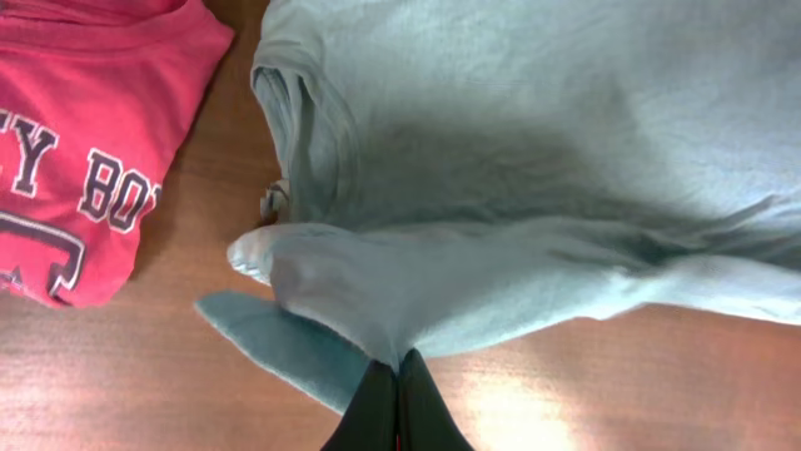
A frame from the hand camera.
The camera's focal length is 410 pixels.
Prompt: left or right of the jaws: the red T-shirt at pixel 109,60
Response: left

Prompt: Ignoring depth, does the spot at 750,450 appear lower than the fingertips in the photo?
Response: yes

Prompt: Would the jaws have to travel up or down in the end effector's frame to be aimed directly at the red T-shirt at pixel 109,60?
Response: up

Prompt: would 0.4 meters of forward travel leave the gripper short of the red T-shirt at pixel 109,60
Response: no

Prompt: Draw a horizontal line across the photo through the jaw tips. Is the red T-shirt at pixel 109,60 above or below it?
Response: above

